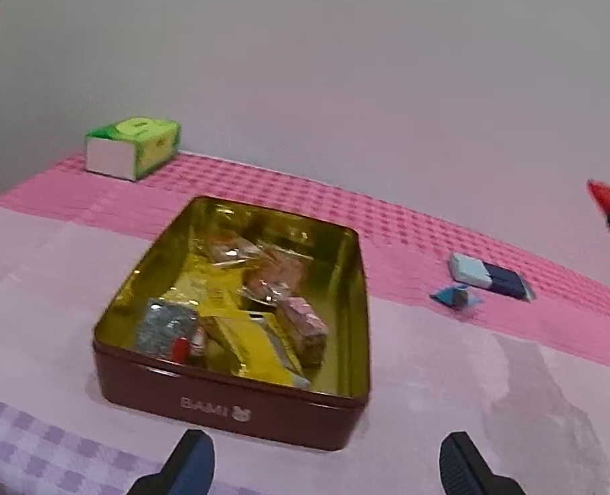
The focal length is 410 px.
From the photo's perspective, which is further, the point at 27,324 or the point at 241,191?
the point at 241,191

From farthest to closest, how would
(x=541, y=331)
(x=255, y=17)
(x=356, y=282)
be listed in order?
(x=255, y=17)
(x=541, y=331)
(x=356, y=282)

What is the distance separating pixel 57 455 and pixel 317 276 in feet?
0.974

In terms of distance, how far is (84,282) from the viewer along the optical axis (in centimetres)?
33.8

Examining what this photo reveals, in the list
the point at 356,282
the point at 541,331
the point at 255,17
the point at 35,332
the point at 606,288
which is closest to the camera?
the point at 35,332

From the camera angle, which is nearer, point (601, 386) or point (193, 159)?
point (601, 386)

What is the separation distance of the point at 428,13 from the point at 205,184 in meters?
0.425

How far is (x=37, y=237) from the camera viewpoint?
1.263ft

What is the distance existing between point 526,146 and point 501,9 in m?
0.233

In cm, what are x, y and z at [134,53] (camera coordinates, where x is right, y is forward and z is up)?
(-29.6, 62.6, 35.3)

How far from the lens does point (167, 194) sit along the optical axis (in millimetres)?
528

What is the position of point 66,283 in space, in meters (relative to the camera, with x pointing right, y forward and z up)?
(-0.218, 0.331, -0.024)

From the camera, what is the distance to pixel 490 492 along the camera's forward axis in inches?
2.79

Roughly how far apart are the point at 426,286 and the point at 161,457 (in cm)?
34.9

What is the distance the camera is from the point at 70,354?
263 mm

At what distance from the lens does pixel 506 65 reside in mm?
551

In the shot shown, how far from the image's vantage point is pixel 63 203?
459mm

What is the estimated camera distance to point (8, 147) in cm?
73.9

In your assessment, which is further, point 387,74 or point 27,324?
point 387,74

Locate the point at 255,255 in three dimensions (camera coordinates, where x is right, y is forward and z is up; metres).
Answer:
(-0.044, 0.367, -0.007)

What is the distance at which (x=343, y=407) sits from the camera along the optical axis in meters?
0.224

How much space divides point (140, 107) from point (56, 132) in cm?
21.2

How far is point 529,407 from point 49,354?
410 millimetres
